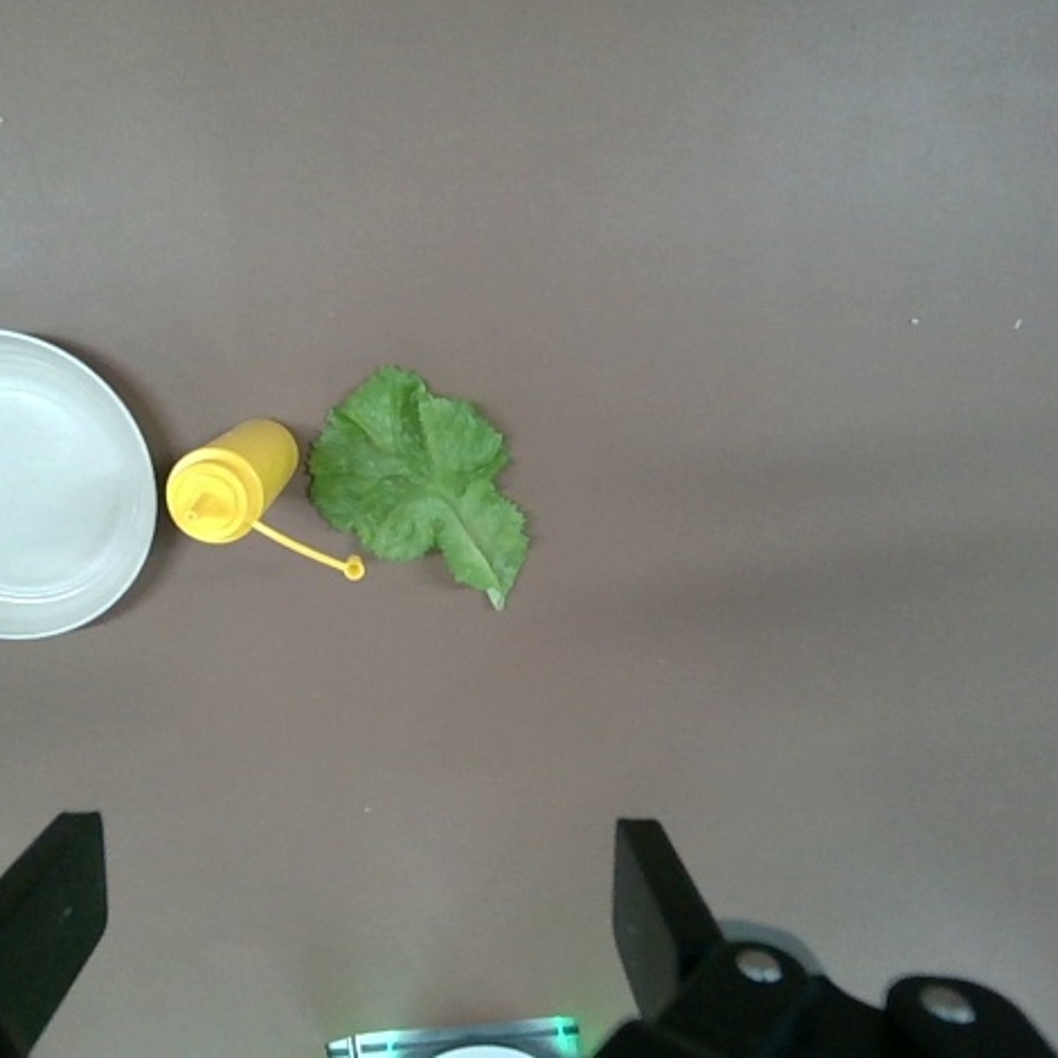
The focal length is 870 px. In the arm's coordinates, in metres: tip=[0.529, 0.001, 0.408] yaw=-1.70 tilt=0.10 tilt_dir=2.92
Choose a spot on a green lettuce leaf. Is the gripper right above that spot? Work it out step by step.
Green lettuce leaf: pixel (406, 462)
Going straight down, the gripper lands at: (406, 481)
Offset right in the picture ~ -0.001 m
Offset up in the picture ~ 0.012 m
Picture right, in the arm's axes = (cos(yaw), sin(yaw)) = (cos(-1.70), sin(-1.70)) = (-0.129, -0.992)
Picture up, in the arm's axes = (-sin(yaw), cos(yaw)) = (0.992, -0.129)
Move = offset right * picture right + offset up * picture up = -0.001 * (-0.129, -0.992) + 0.012 * (0.992, -0.129) = (0.012, -0.001) m
Goal = tip + move = (0.529, 0.001) + (0.012, -0.001) = (0.541, 0.000) m
Length of the move = sqrt(0.012**2 + (-0.001)**2) = 0.012 m
Lined up (within 0.02 m)? 0.012 < 0.02, so yes
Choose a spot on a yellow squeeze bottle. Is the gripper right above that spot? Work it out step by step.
Yellow squeeze bottle: pixel (226, 482)
Going straight down, the gripper lands at: (406, 481)
Offset right in the picture ~ -0.082 m
Offset up in the picture ~ 0.025 m
Picture right, in the arm's axes = (cos(yaw), sin(yaw)) = (cos(-1.70), sin(-1.70)) = (-0.129, -0.992)
Picture up, in the arm's axes = (-sin(yaw), cos(yaw)) = (0.992, -0.129)
Move = offset right * picture right + offset up * picture up = -0.082 * (-0.129, -0.992) + 0.025 * (0.992, -0.129) = (0.035, 0.078) m
Goal = tip + move = (0.529, 0.001) + (0.035, 0.078) = (0.564, 0.079) m
Length of the move = sqrt(0.035**2 + 0.078**2) = 0.085 m
Lined up (within 0.02 m)? 0.085 >= 0.02, so no
